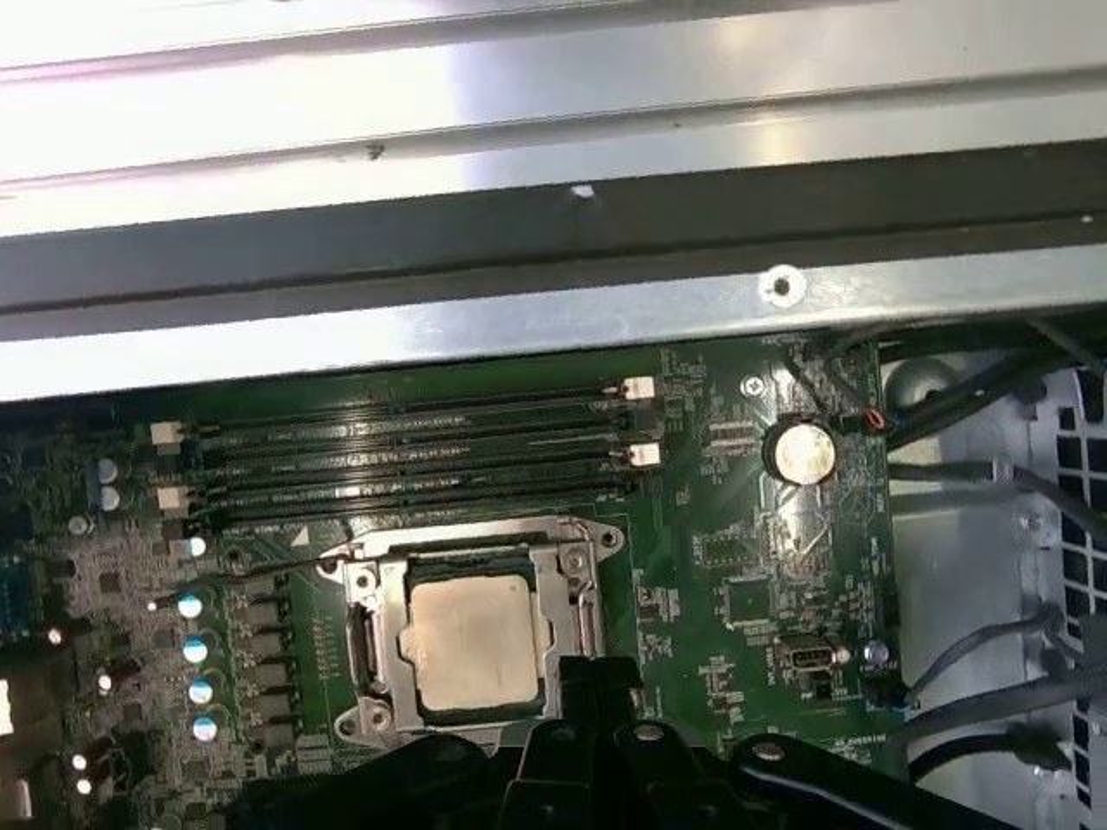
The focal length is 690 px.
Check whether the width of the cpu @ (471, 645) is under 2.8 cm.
no
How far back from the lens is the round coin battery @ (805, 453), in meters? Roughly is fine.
That's 0.23 m.
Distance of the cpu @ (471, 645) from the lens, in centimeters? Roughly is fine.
Roughly 23 cm.
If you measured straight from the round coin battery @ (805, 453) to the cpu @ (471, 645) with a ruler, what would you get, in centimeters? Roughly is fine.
roughly 13 cm
